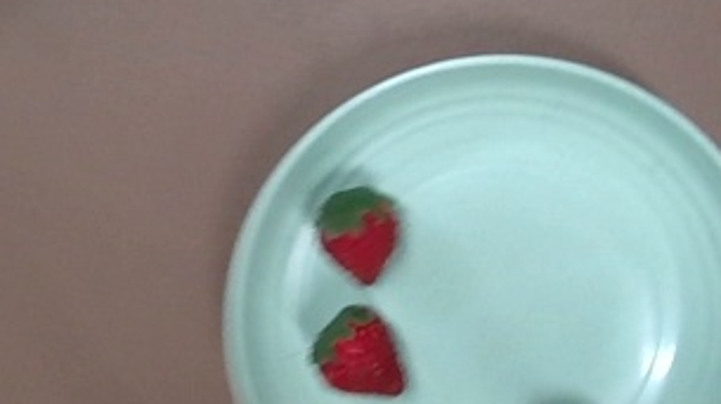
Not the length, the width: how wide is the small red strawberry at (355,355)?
approx. 1.5 in
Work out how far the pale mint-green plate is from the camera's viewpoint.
approx. 13.6 in
